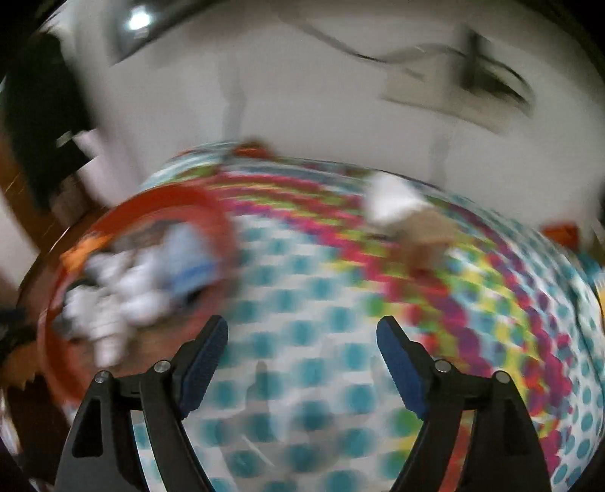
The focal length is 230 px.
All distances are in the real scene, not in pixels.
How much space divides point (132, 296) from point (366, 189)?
0.298 metres

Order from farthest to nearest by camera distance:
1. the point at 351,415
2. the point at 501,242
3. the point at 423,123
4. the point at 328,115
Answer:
the point at 328,115
the point at 423,123
the point at 501,242
the point at 351,415

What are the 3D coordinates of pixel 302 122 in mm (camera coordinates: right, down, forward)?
(2, -209, 321)

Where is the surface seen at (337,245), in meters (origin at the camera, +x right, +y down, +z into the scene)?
(0.035, -0.012, 0.231)

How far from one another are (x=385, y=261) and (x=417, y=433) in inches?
6.09

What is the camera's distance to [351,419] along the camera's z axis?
128mm

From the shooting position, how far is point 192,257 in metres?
0.180

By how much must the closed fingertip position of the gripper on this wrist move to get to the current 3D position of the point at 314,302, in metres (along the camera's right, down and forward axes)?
(0.009, 0.002, 0.064)

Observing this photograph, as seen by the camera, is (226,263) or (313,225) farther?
(313,225)

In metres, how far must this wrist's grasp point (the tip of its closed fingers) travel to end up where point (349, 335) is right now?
0.060

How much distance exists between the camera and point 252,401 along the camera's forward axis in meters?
0.142

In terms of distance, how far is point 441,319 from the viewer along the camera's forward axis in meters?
0.167

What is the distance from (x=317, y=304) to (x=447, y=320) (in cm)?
11.5

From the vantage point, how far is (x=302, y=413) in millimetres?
134

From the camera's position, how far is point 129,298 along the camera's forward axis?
17.4 centimetres

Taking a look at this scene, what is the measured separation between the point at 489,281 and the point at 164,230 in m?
0.398

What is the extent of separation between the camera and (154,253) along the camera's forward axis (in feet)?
0.681

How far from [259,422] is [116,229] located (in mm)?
365

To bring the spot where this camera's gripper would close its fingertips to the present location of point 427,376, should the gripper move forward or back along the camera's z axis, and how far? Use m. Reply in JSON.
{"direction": "back", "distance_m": 0.067}

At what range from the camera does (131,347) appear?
17.0cm

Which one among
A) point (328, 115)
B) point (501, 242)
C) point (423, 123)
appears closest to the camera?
point (501, 242)

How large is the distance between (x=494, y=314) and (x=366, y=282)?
13.3 centimetres

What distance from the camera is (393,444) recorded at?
0.110m

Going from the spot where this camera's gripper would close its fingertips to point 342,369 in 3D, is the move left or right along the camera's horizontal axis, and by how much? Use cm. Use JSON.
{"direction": "right", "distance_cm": 2.8}

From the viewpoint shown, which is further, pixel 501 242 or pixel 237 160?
pixel 237 160

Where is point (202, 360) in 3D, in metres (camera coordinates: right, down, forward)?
(-0.037, 0.039, 0.076)

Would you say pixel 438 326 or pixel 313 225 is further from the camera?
pixel 313 225
